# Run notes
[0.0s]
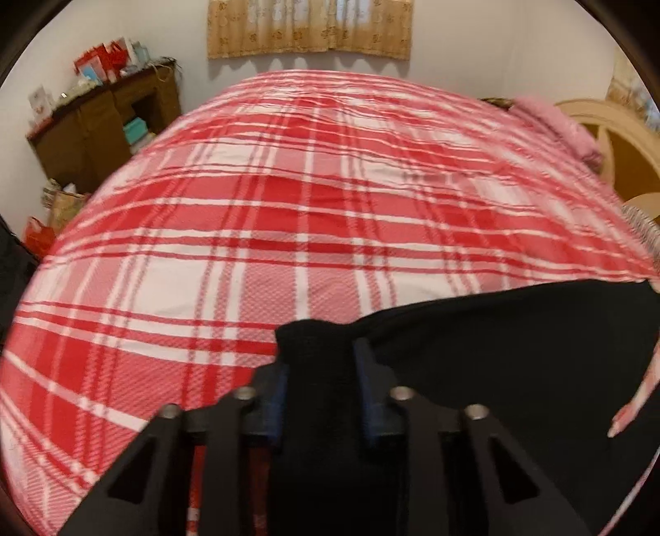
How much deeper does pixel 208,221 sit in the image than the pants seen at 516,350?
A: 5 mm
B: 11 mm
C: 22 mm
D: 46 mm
D
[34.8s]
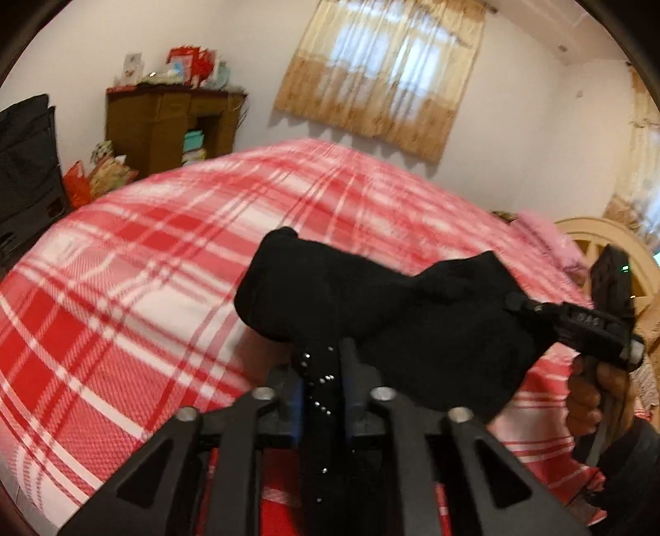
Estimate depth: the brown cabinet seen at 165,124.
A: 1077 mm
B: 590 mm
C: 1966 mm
A
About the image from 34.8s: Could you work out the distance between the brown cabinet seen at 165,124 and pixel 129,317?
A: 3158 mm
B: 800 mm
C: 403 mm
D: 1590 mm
D
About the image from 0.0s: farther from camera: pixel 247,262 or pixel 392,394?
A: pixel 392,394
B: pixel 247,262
B
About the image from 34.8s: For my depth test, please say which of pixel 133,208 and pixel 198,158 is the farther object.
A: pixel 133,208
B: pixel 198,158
B
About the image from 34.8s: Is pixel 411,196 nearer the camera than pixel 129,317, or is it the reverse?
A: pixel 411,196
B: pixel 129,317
B
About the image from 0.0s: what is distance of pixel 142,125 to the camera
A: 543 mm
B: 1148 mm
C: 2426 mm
B
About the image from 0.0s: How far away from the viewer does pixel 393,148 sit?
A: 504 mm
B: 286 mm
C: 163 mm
B
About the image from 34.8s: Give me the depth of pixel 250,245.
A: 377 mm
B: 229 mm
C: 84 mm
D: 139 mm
B
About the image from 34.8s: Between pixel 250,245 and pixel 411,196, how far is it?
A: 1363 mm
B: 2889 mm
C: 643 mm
C
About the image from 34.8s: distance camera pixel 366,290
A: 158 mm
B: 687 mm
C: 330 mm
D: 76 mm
A
